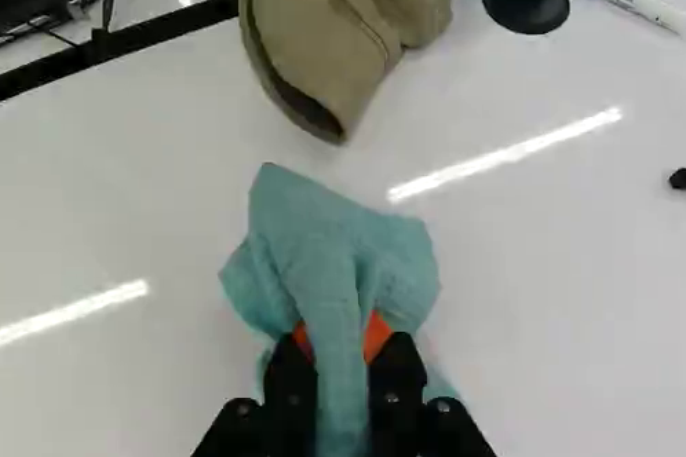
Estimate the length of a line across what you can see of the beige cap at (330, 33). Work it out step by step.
Actual span ~ 19.0 cm
Edge pixels: (243, 33), (440, 33)
Span in the image = 440 - 243 = 197 px
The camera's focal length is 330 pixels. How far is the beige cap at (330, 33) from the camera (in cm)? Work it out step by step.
Distance = focal length * actual span / span in the image = 330 * 19.0 / 197 = 31.8 cm
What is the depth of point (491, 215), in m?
0.278
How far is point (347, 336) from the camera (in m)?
0.113
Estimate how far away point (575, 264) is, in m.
0.267
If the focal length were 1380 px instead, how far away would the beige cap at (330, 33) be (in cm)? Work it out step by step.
Distance = focal length * actual span / span in the image = 1380 * 19.0 / 197 = 133.1 cm
